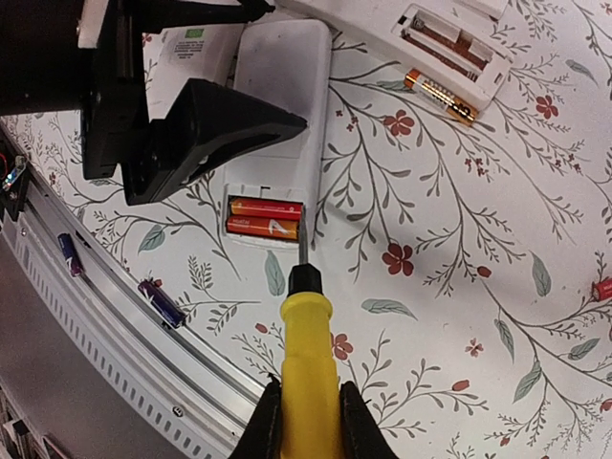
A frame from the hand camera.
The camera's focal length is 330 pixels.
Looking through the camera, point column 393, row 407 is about 18 cm away.
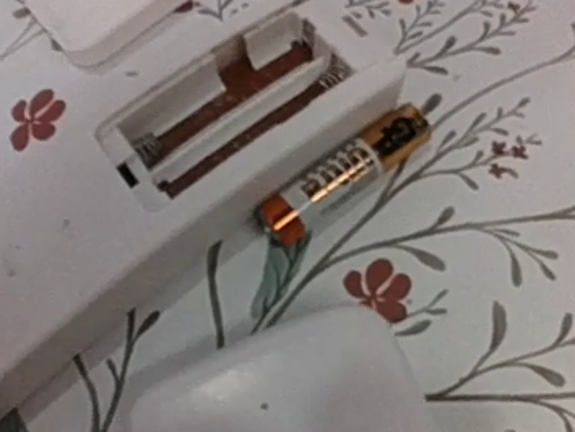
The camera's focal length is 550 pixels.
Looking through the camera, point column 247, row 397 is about 9 cm away.
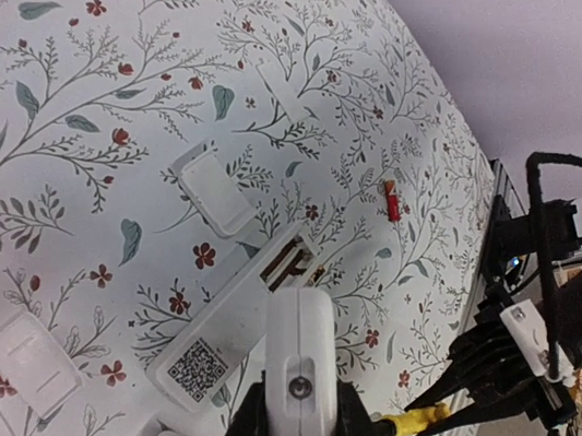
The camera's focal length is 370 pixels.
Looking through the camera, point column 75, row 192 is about 19 cm away.
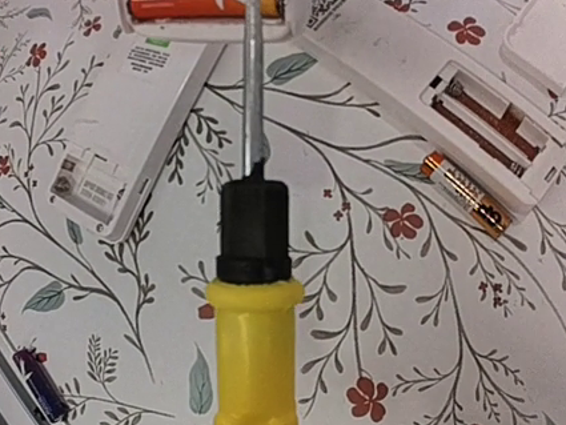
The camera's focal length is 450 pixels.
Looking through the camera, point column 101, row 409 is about 20 cm away.
